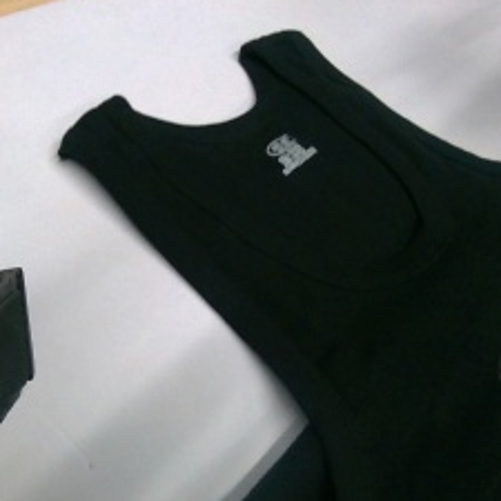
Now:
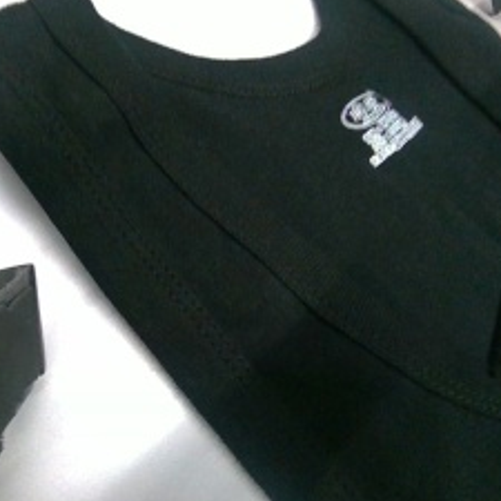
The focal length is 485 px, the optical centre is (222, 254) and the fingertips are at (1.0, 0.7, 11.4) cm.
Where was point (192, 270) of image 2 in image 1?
[185, 225]
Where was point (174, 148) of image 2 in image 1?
[174, 170]
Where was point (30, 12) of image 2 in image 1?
[101, 111]
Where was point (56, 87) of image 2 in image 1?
[116, 146]
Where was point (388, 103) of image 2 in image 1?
[295, 140]
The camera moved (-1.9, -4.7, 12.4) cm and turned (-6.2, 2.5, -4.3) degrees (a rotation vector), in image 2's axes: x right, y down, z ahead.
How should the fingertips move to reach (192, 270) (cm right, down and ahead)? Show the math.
Match in image 1: (185, 225)
Lens distortion: small
Corrected for the turn = (185, 225) rotated by (6.2, -2.5, 4.3) degrees = (167, 168)
Disparity in y = 168 − 270 = -102 px
Pixels from centre = 168 − 254 = -86 px
Depth = (focal length × move down − pixels from centre × move ahead) ÷ disparity = (485 × (-4.7) − (-86) × 12.4) ÷ (-102) = (-2279.5 − (-1066.4)) ÷ (-102) = -1213.1 ÷ (-102) = 11.9 cm
Right of the camera = (x − centre x) × depth ÷ focal length = (192 − 222) × 11.9 ÷ 485 = -0.7 cm
Down from the camera = (y − centre y) × depth ÷ focal length = (270 − 254) × 11.9 ÷ 485 = 0.4 cm
From the fingertips = (right, down, depth) − fingertips = (-0.7, 0.4, 11.9) − (1.0, 0.7, 11.4) = (-1.7, -0.3, 0.5) cm
Would closing now pinch that exact spot? maybe
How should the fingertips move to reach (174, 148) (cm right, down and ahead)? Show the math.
Match in image 1: (174, 170)
Lens distortion: small
Corrected for the turn = (174, 170) rotated by (6.2, -2.5, 4.3) degrees = (160, 110)
Disparity in y = 110 − 148 = -38 px
Pixels from centre = 110 − 254 = -144 px
Depth = (focal length × move down − pixels from centre × move ahead) ÷ disparity = (485 × (-4.7) − (-144) × 12.4) ÷ (-38) = (-2279.5 − (-1785.6)) ÷ (-38) = -493.9 ÷ (-38) = 13.0 cm
Right of the camera = (x − centre x) × depth ÷ focal length = (174 − 222) × 13.0 ÷ 485 = -1.3 cm
Down from the camera = (y − centre y) × depth ÷ focal length = (148 − 254) × 13.0 ÷ 485 = -2.8 cm
From the fingertips = (right, down, depth) − fingertips = (-1.3, -2.8, 13.0) − (1.0, 0.7, 11.4) = (-2.3, -3.5, 1.6) cm
Would closing now pinch that exact spot? no
